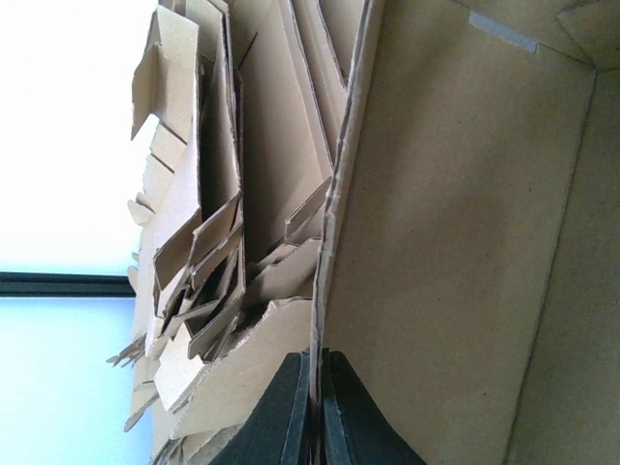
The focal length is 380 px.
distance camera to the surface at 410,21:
0.104 m
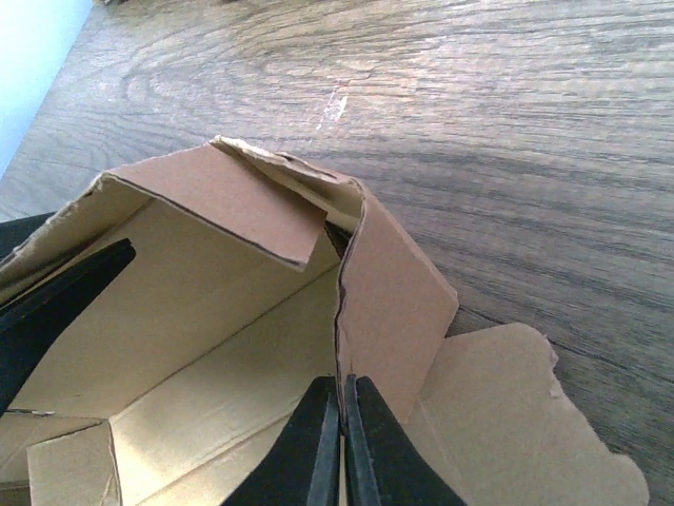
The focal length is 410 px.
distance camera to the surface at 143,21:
0.428 m
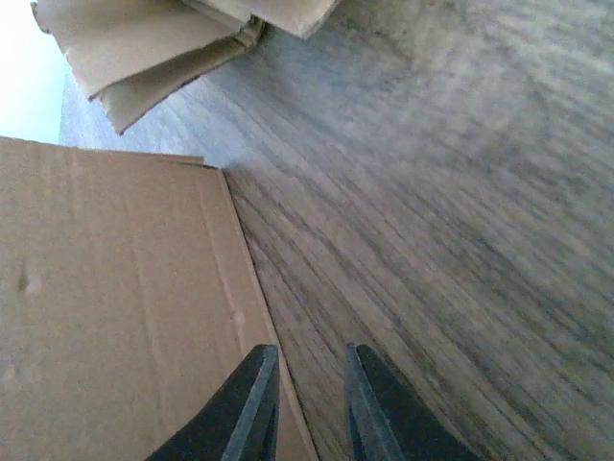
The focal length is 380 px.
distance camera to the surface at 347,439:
0.103 m
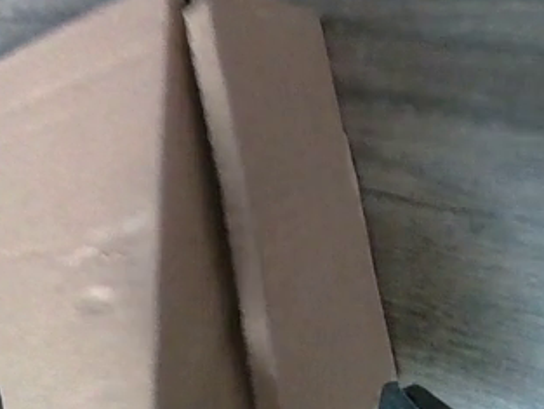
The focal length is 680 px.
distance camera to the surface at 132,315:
0.116 m
